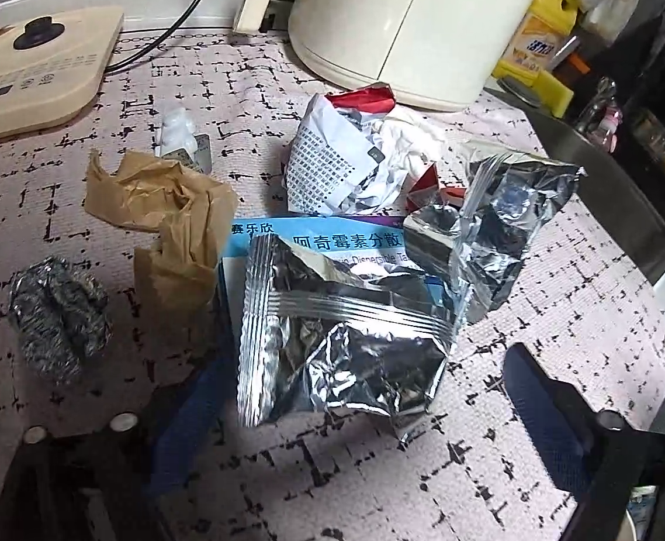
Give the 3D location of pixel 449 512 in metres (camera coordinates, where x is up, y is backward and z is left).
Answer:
(-0.104, -0.122, -0.047)

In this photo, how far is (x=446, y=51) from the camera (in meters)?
0.255

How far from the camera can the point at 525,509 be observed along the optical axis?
0.127 m

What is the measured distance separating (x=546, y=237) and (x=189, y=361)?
0.894 ft

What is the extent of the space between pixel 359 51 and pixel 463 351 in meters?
0.244

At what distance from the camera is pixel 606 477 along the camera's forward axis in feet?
0.157

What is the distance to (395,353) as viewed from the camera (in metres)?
0.112

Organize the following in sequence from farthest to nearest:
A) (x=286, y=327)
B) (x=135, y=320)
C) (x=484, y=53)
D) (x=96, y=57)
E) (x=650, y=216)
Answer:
1. (x=650, y=216)
2. (x=484, y=53)
3. (x=96, y=57)
4. (x=135, y=320)
5. (x=286, y=327)

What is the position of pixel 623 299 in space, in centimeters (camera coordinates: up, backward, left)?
(-3.0, -24.5, -25.8)

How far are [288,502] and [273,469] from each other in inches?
0.54

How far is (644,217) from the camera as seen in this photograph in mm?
434

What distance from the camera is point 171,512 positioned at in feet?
0.321

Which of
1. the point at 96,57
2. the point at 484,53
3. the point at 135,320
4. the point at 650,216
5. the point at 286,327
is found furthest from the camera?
the point at 650,216

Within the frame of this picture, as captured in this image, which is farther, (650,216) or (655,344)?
(650,216)

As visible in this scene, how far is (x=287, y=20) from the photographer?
0.365 meters

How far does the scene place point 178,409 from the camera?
7.9cm

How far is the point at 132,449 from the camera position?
2.56 inches

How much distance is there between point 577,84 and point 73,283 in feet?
2.702

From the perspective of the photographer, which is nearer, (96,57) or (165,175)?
(165,175)

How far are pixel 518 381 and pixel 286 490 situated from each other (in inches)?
3.54

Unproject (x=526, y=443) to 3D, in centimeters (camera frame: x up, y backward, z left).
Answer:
(-9.0, -14.9, -9.6)

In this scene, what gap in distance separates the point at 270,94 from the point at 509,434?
28.1 centimetres
